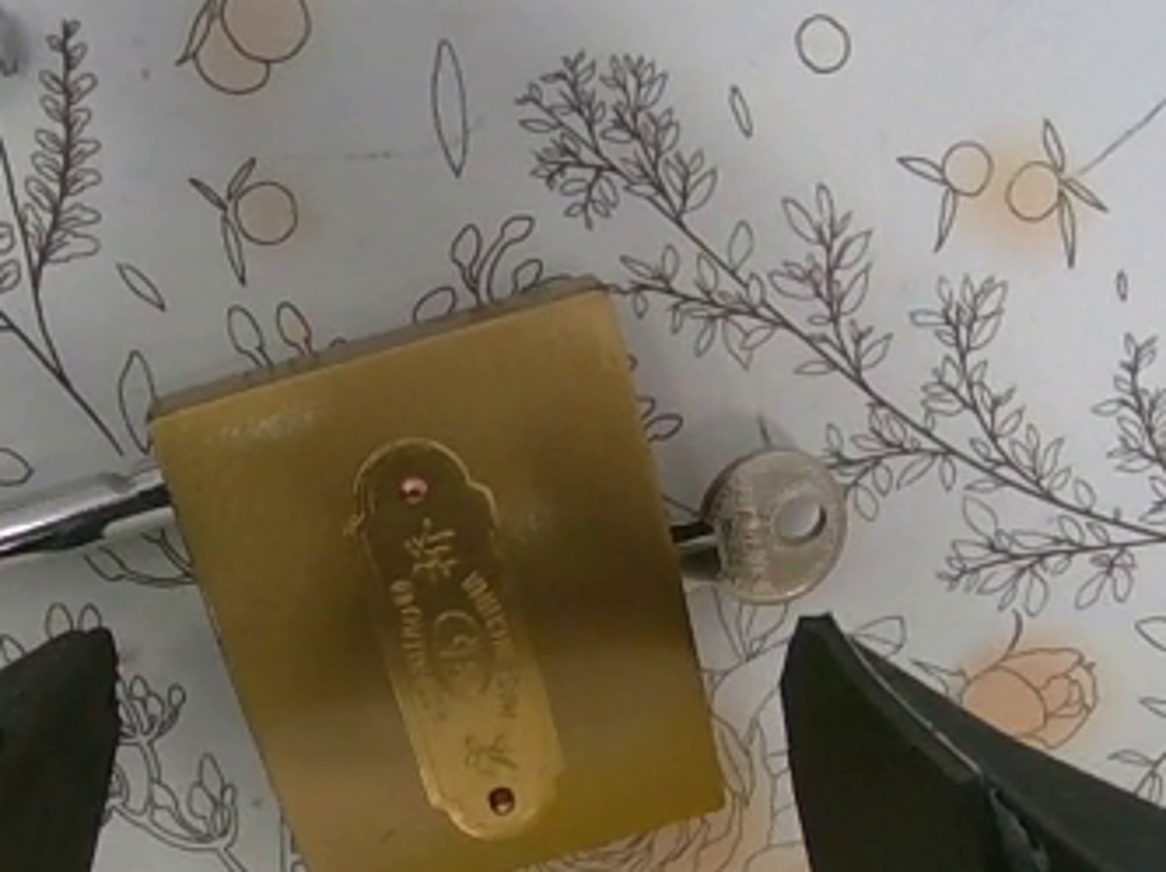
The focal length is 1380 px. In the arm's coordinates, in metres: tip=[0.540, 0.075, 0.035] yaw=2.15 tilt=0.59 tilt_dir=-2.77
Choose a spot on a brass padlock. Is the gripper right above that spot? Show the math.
Brass padlock: pixel (435, 551)
Where the gripper would land: (449, 652)
Gap right in the image ≈ -0.002 m
Gap up in the image ≈ 0.012 m
Image right, in the arm's axes = (cos(yaw), sin(yaw)) = (cos(2.15), sin(2.15)) = (-0.547, 0.837)
Image up, in the arm's axes = (-sin(yaw), cos(yaw)) = (-0.837, -0.547)
Move = gap right × image right + gap up × image up = -0.002 × (-0.547, 0.837) + 0.012 × (-0.837, -0.547) = (-0.009, -0.008) m
Goal = tip + move = (0.540, 0.075) + (-0.009, -0.008) = (0.531, 0.067) m
Length of the move = √((-0.009)² + (-0.008)²) = 0.012 m
Lined up (within 0.02 m)? 0.012 < 0.02, so yes
